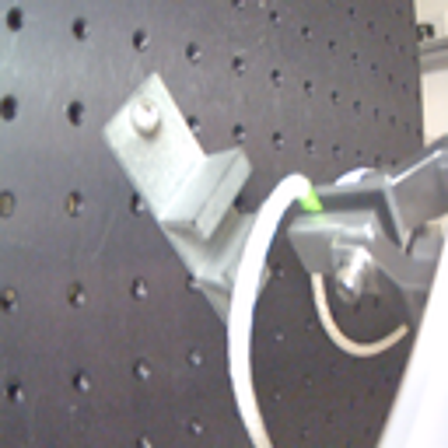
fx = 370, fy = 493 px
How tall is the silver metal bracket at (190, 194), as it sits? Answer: 2.8 centimetres.
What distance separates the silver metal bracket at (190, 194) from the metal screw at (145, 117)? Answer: 2.7 centimetres.
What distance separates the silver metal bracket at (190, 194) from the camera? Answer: 13.2 centimetres.
